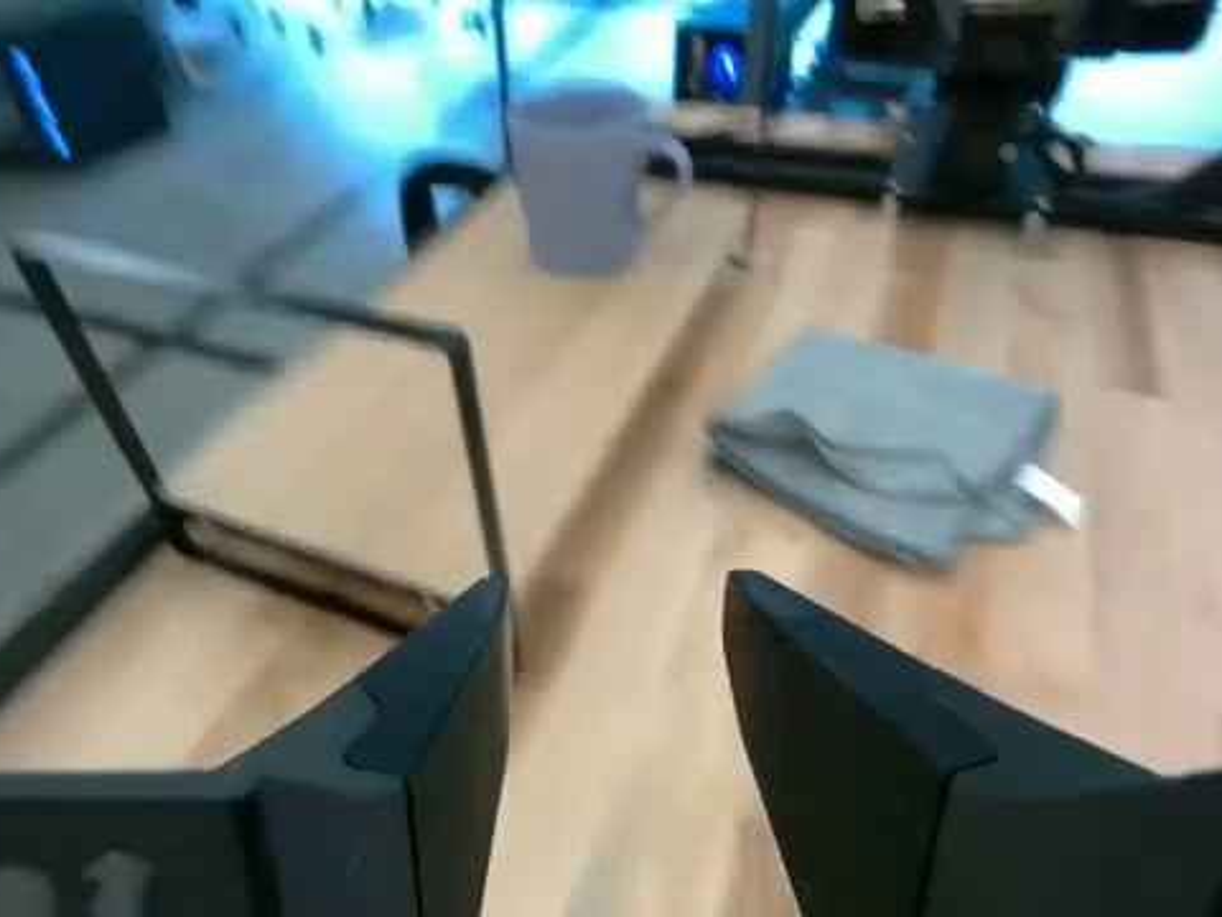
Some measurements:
**Question:** the spot where the grey cloth @ 882,436 is: what camera-relative move (left/right, up/down, forward/back) gets the lavender mug @ 599,166 there? In cm, please.
**Answer:** right 15.2 / down 16.1 / back 3.6

**Question:** Is the grey cloth @ 882,436 narrower than 10 cm or not?
**Answer:** no

